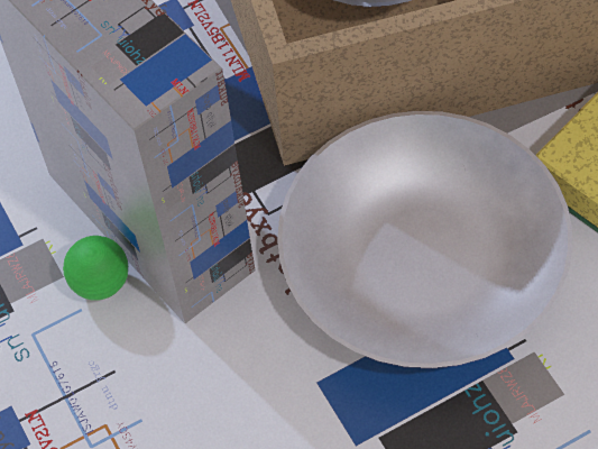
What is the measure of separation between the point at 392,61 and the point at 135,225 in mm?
199

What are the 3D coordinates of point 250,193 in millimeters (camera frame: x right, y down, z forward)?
(-33, -21, 1062)

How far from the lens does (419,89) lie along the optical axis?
40.78 inches

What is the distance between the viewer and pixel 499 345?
95.3 centimetres

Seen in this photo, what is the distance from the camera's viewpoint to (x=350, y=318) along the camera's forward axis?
99.5 cm

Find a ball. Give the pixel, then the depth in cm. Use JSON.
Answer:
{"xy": [95, 267], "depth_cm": 99.3}

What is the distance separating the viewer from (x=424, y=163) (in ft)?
3.443

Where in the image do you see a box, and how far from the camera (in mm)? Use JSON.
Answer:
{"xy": [125, 116], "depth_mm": 817}

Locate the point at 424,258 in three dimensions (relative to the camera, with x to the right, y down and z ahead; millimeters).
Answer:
(84, 23, 1024)

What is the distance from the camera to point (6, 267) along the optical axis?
3.421ft

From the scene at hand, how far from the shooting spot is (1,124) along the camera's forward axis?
1.101m

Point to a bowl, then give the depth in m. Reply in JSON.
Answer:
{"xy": [424, 239], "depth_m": 1.031}

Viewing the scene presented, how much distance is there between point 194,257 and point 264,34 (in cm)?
14.9

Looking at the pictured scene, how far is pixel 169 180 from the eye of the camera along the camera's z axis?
0.873 meters

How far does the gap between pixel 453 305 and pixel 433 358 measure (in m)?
0.054

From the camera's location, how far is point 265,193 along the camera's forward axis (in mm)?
1061
